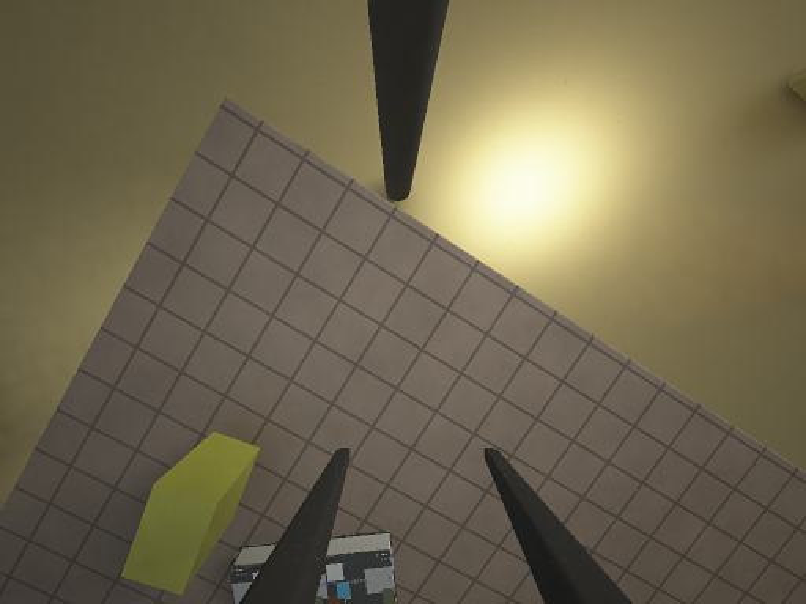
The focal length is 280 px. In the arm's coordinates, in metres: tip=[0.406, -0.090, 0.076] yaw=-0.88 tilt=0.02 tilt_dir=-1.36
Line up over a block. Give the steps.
Block: pixel (189, 513)
Going straight down, the gripper lands at: (406, 370)
Offset right in the image ≈ -0.162 m
Offset up in the image ≈ -0.084 m
Image right, in the arm's axes = (cos(yaw), sin(yaw)) = (cos(-0.88), sin(-0.88)) = (0.637, -0.771)
Image up, in the arm's axes = (-sin(yaw), cos(yaw)) = (0.771, 0.637)
Move = offset right * image right + offset up * image up = -0.162 * (0.637, -0.771) + (-0.084) * (0.771, 0.637) = (-0.168, 0.071) m
Target = tip + move = (0.406, -0.090) + (-0.168, 0.071) = (0.238, -0.019) m
Distance to move = sqrt((-0.168)^2 + 0.071^2) = 0.182 m
Lined up to begin with (within 0.02 m)? 0.182 >= 0.02, so no
